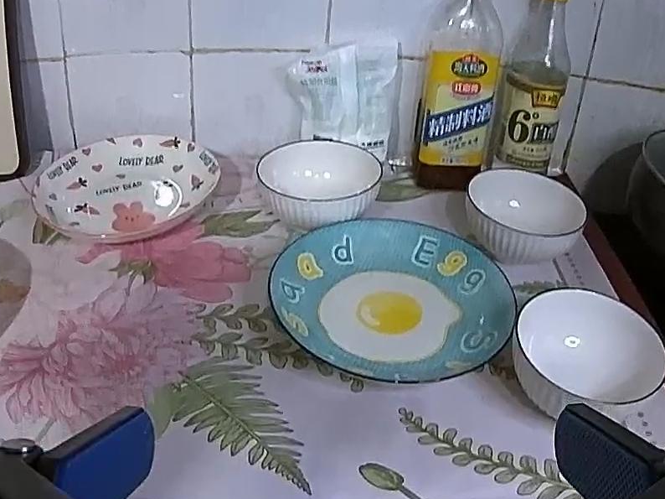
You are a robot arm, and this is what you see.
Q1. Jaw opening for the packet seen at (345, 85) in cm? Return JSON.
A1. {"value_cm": 10.6}

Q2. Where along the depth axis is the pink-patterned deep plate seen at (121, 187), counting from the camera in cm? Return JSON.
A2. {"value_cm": 64.2}

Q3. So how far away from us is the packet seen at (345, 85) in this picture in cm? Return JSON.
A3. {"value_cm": 64.4}

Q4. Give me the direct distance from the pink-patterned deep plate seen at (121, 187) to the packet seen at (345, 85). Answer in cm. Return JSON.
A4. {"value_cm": 26.6}

